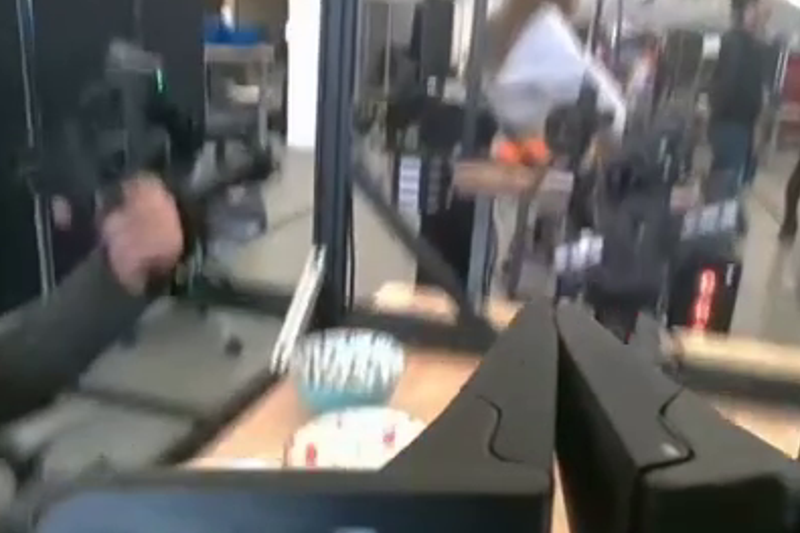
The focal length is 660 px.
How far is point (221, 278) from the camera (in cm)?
89.5
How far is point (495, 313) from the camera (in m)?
0.853
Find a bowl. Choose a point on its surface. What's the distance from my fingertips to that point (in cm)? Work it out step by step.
Where the fingertips would meet: at (555, 351), depth ≈ 10.9 cm
Bowl: at (345, 361), depth ≈ 68.7 cm
Forward = object depth - fingertip depth = 68.7 - 10.9 = 57.8 cm
Right of the fingertips ≈ -16.3 cm
Down from the fingertips ≈ 11.0 cm
Total distance = √(forward² + right² + down²) = √(57.8² + (-16.3)² + 11.0²) = 61.1 cm
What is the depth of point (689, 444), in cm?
6.4
